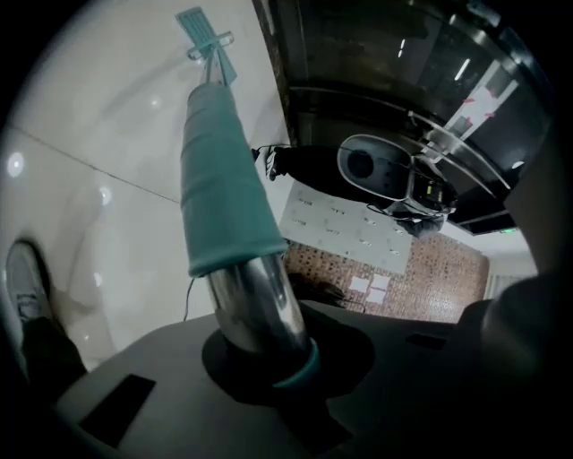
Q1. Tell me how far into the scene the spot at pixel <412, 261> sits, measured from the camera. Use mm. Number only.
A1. 1881

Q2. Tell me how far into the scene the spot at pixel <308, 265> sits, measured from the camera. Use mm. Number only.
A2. 1953

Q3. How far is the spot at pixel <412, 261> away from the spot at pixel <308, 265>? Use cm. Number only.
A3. 192.9

